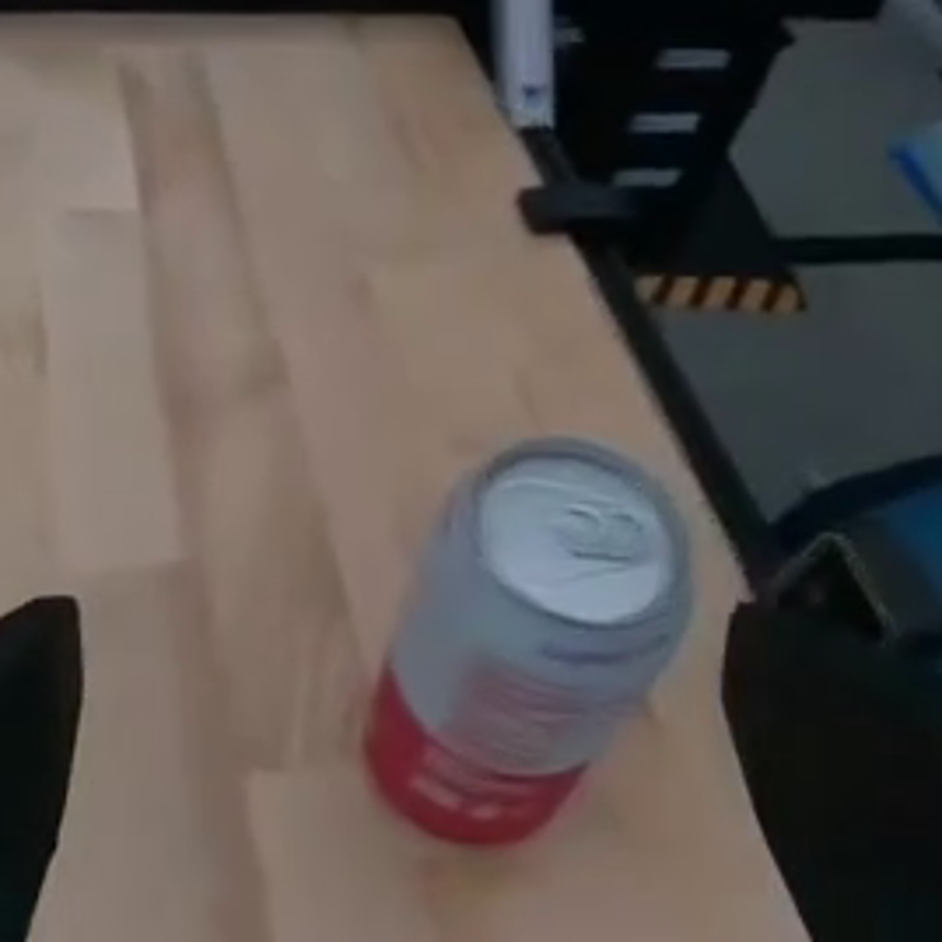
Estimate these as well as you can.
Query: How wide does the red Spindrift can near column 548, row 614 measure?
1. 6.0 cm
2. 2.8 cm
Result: 1.
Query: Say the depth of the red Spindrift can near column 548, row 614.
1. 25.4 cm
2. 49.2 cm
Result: 1.
